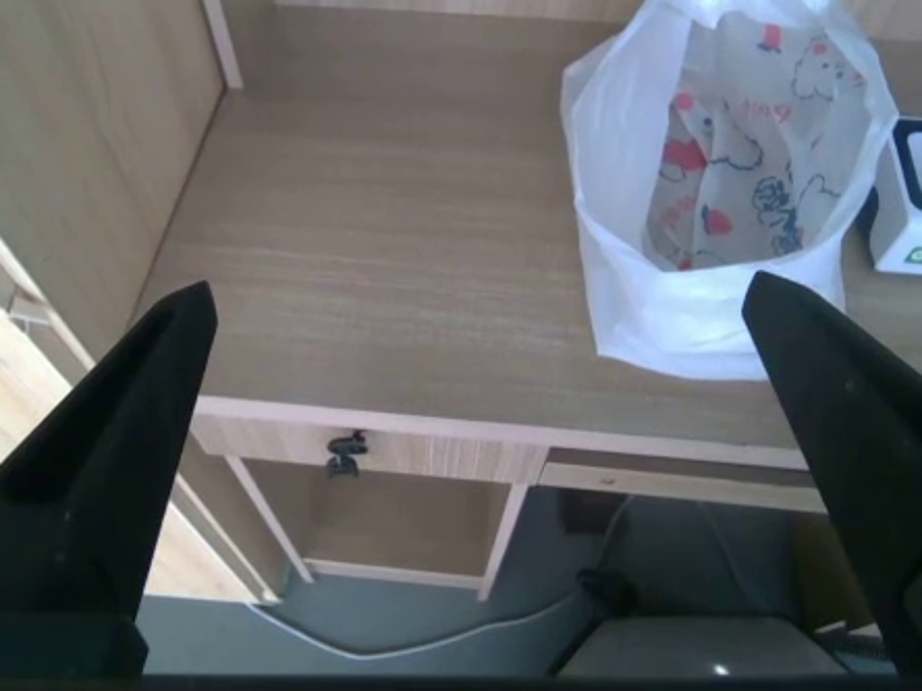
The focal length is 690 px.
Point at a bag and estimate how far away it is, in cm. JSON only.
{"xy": [729, 113], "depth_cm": 60.8}
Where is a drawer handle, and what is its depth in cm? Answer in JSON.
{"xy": [351, 445], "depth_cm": 50.3}
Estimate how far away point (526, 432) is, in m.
0.463
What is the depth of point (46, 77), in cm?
38.4
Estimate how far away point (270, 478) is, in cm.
77.4
